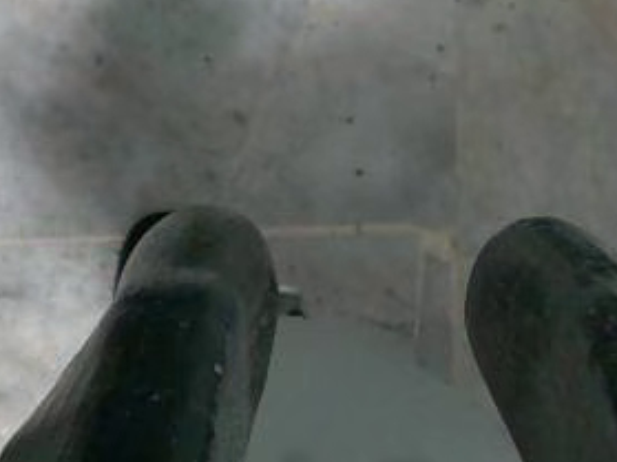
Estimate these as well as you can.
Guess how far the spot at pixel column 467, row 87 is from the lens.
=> 66.7 cm.
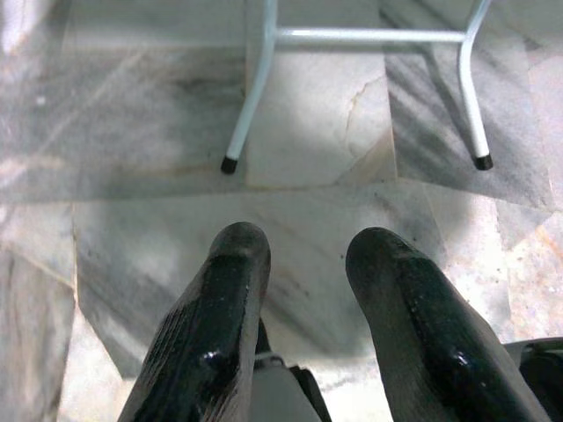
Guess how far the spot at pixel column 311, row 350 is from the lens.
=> 62.9 cm.
